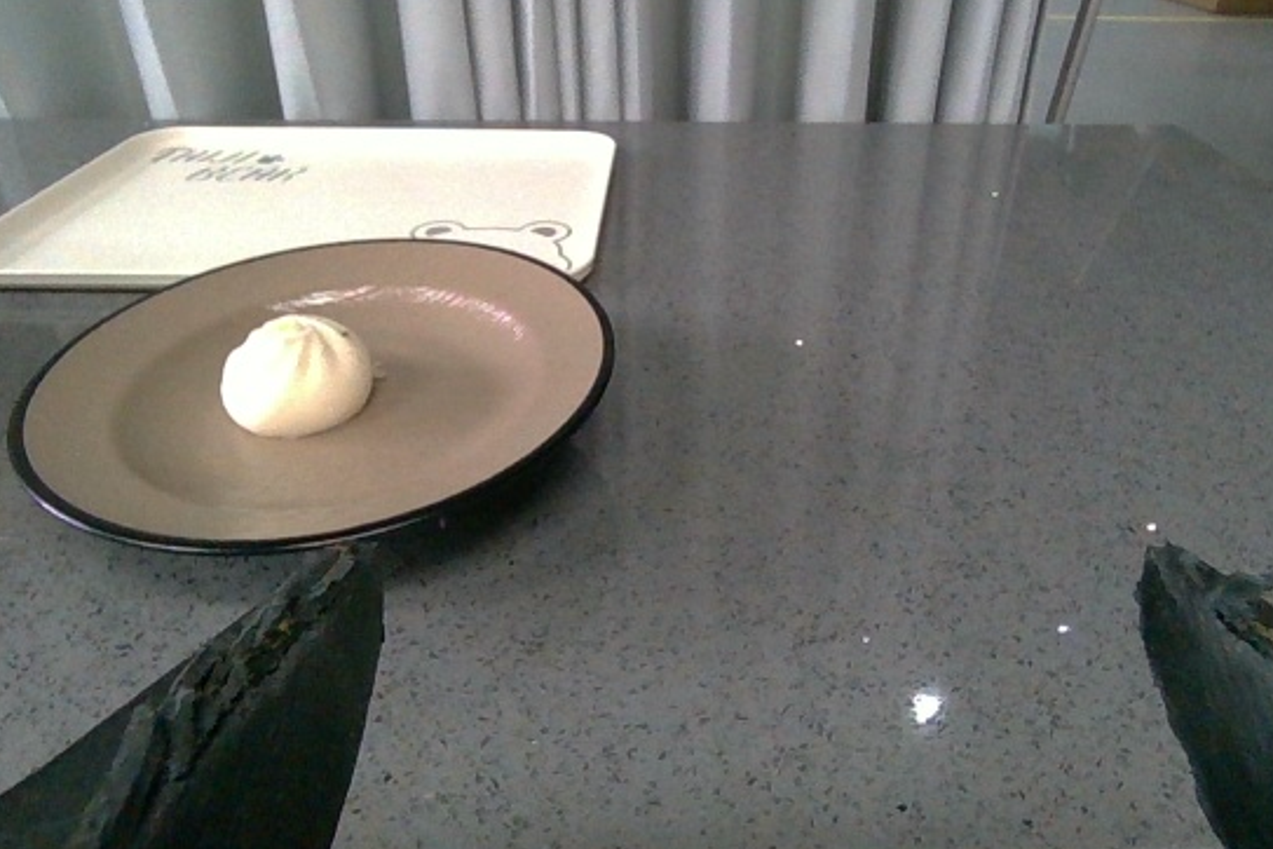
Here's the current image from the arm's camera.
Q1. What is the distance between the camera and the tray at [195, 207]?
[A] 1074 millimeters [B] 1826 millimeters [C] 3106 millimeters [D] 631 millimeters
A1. D

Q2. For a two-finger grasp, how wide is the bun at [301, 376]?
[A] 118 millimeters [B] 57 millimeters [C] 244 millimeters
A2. B

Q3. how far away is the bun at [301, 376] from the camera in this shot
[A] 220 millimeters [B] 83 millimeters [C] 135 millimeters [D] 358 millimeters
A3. D

